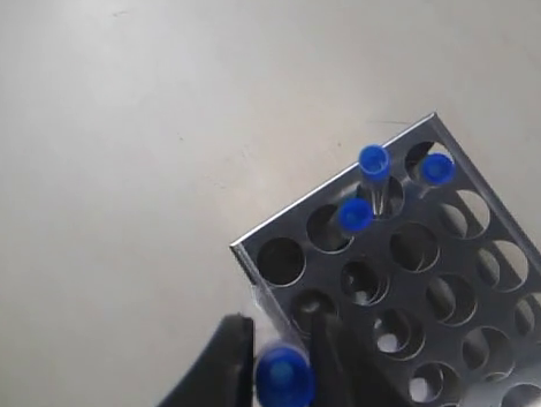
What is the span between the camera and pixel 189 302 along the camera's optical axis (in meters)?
0.33

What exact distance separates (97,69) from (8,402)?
0.21 m

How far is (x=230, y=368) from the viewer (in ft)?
0.30

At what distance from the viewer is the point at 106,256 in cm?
34.3

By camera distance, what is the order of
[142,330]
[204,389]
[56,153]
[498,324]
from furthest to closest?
[56,153] > [142,330] > [498,324] > [204,389]

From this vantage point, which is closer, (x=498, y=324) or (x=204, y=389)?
(x=204, y=389)

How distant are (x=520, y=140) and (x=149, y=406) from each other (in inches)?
10.39

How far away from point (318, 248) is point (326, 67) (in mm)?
153

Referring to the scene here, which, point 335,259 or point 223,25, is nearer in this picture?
point 335,259

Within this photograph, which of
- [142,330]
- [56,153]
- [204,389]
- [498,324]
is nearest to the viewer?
[204,389]

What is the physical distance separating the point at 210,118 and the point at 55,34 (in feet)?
0.39

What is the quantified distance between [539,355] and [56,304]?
0.26 m

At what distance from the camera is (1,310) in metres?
0.34

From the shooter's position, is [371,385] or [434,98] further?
[434,98]

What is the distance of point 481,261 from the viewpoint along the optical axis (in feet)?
0.79

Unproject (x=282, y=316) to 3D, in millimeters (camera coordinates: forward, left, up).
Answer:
(241, -5, -48)

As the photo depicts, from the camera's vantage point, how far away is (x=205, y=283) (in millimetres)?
333

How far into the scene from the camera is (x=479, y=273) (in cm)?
23.8

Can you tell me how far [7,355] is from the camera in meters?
0.34

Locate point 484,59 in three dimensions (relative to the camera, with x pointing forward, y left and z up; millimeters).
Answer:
(345, -130, 88)

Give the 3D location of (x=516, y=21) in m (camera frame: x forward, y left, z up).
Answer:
(0.348, -0.151, 0.112)

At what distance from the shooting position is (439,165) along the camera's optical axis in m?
0.22

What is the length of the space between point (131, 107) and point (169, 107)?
0.96 inches
